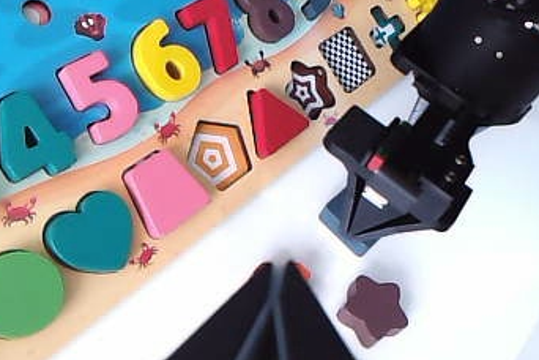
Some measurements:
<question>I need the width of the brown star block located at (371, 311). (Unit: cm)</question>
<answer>Roughly 3.5 cm.</answer>
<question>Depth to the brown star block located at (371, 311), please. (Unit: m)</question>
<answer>I'd say 0.362 m.</answer>
